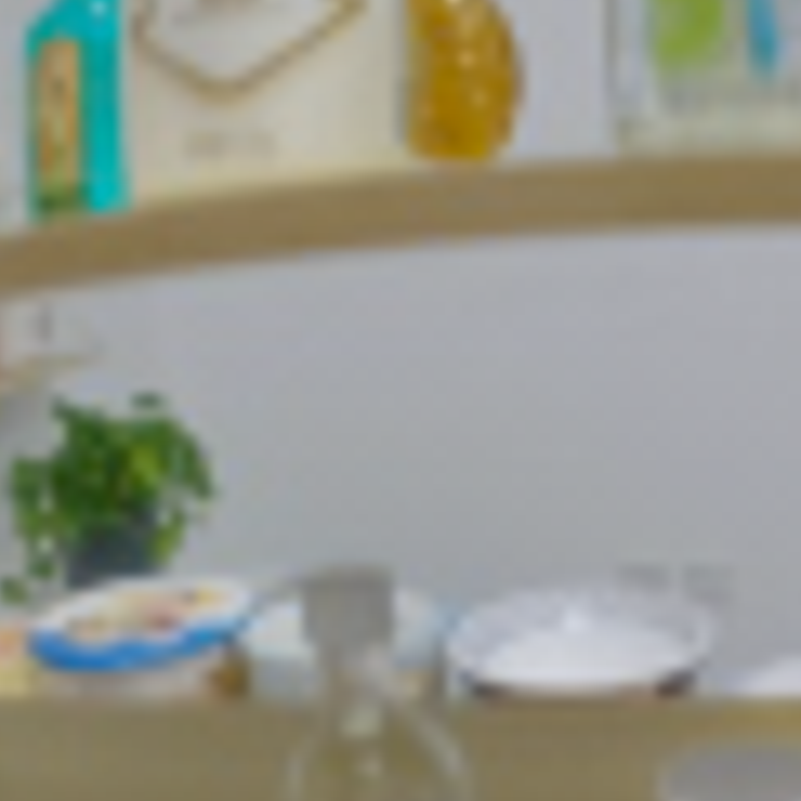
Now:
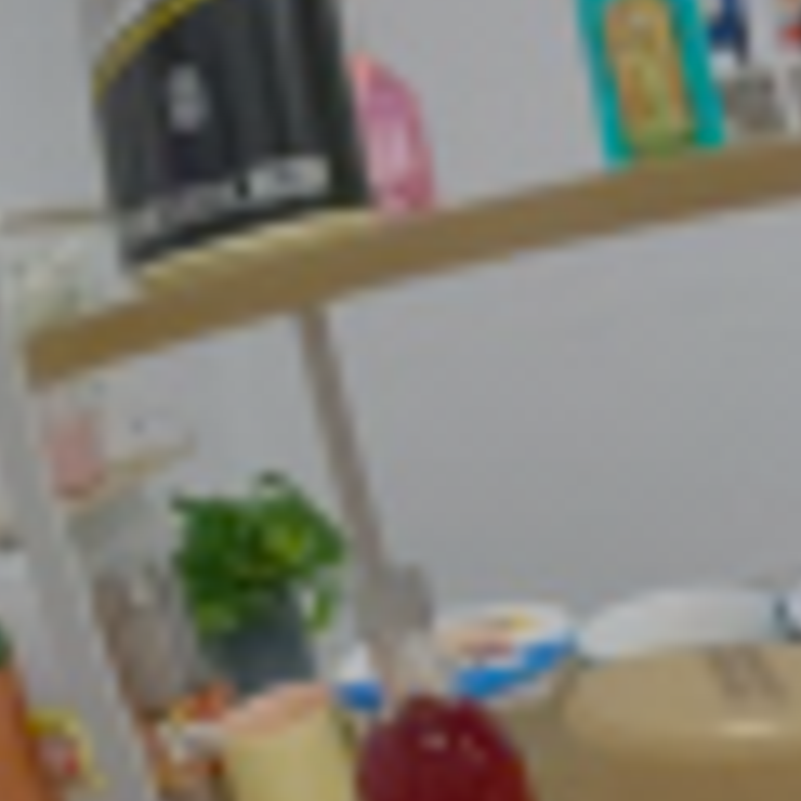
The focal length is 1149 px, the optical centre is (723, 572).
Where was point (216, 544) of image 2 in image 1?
[79, 460]
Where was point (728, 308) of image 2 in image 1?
[656, 292]
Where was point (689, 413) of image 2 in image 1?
[602, 392]
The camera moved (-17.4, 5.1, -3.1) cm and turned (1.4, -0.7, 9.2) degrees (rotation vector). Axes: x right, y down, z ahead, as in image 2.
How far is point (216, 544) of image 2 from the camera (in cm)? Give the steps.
Match in image 1: (79, 460)
Lens distortion: too large to triangulate
Estimated depth: about 135.9 cm
